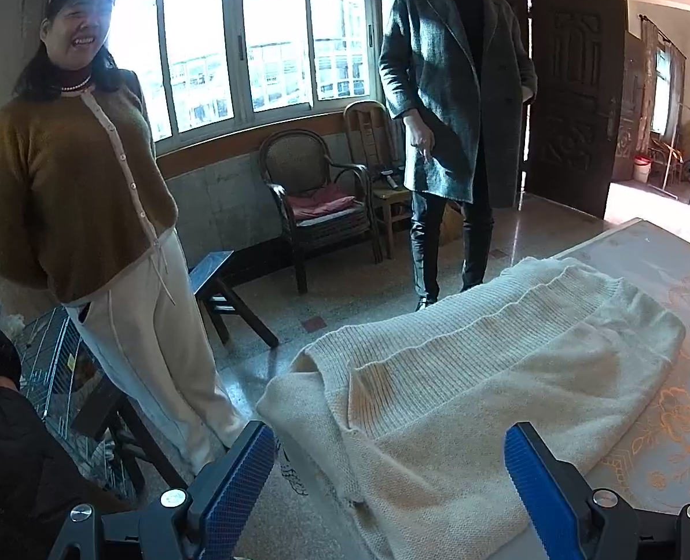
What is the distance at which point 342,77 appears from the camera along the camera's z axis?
7.273 ft

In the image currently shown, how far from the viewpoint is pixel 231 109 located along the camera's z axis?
1.99 metres

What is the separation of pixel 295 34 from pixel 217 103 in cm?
67.3

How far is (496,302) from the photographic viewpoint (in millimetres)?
390

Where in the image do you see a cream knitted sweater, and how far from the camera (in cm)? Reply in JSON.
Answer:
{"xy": [476, 400], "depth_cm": 27.2}

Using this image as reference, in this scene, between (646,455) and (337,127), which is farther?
(337,127)

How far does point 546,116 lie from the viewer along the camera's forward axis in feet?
9.04

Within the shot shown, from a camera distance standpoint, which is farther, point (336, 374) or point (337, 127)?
point (337, 127)

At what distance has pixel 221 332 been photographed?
1.72 metres

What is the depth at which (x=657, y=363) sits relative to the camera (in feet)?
0.91

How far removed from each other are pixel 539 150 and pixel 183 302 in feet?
11.17

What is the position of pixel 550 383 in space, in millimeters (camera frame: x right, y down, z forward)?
(189, 92, 279)

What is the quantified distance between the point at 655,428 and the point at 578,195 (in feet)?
10.93

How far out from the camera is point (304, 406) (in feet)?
0.96

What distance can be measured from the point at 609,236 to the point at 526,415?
571mm

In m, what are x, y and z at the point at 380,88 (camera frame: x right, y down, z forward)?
(0.207, -1.386, 2.286)

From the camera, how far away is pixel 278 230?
2331 mm

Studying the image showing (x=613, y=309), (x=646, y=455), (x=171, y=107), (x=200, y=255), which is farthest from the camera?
(x=200, y=255)
